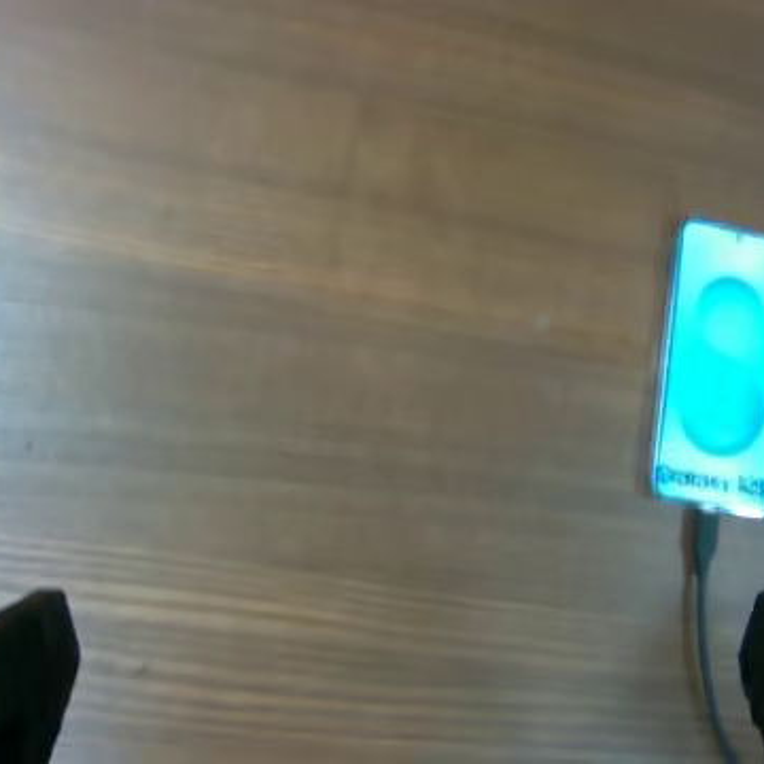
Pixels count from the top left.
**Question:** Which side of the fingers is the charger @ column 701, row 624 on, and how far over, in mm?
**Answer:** 146 millimetres right to line up with the charger @ column 701, row 624.

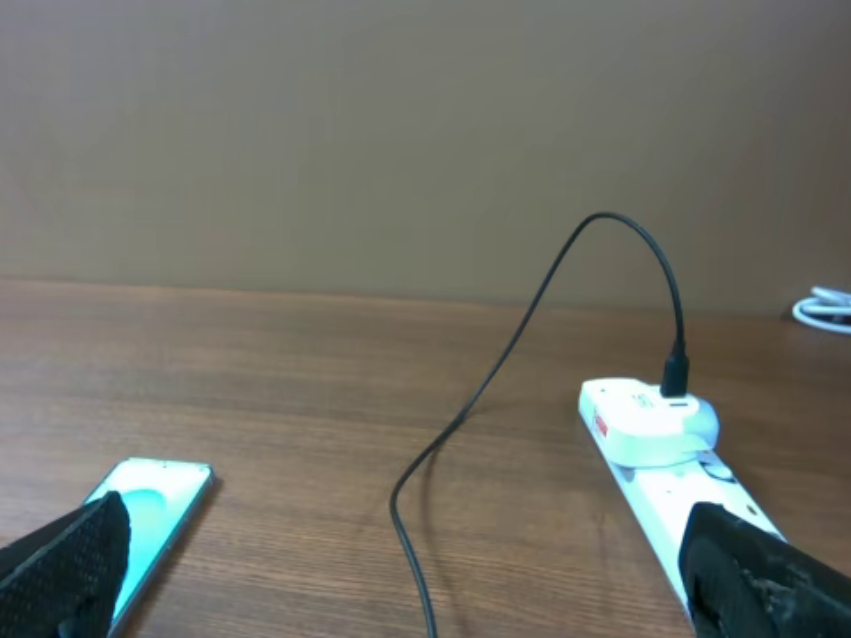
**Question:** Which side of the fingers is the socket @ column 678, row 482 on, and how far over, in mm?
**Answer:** 159 millimetres right to line up with the socket @ column 678, row 482.

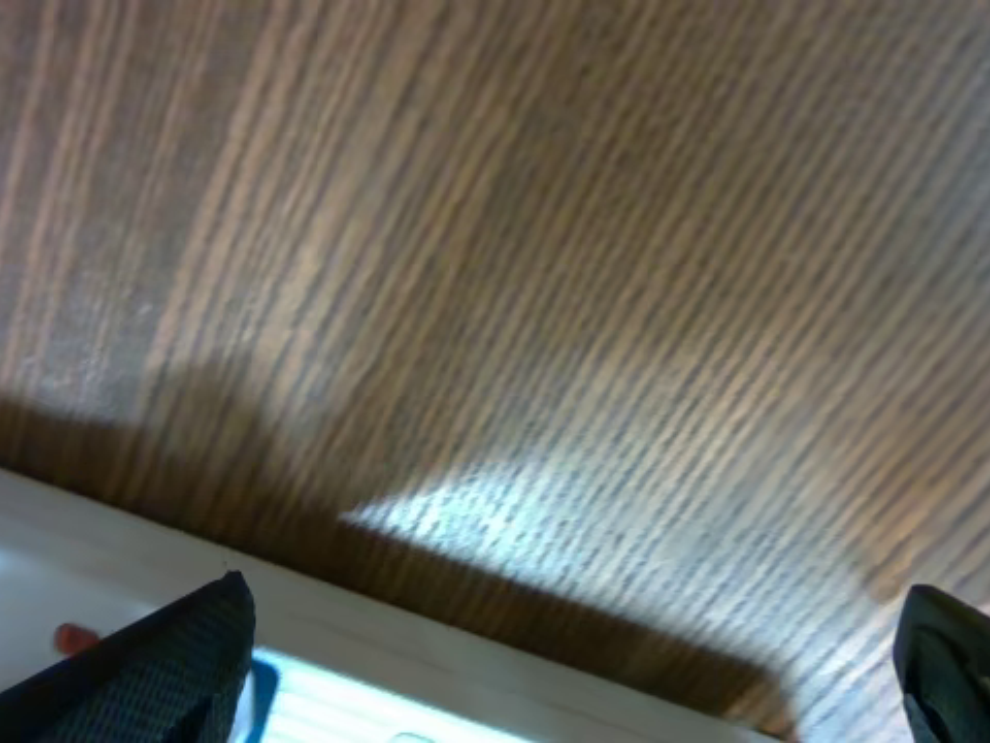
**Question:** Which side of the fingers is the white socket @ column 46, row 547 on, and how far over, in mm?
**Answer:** 82 millimetres left to line up with the white socket @ column 46, row 547.

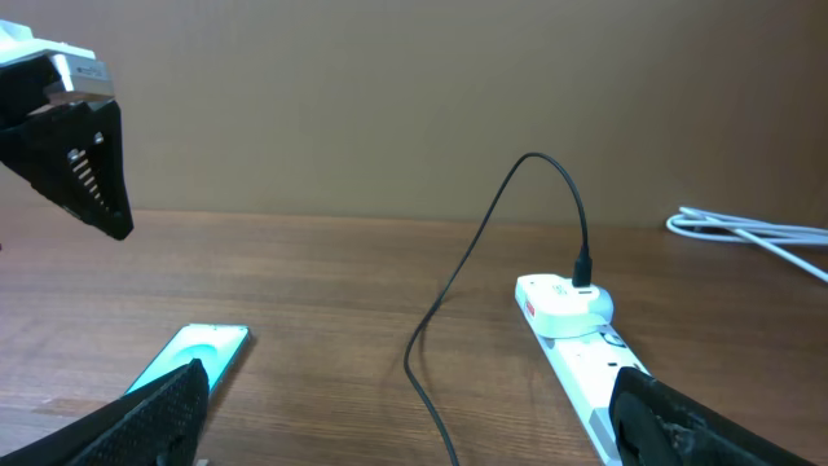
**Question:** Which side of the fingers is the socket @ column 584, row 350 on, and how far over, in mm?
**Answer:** 141 millimetres right to line up with the socket @ column 584, row 350.

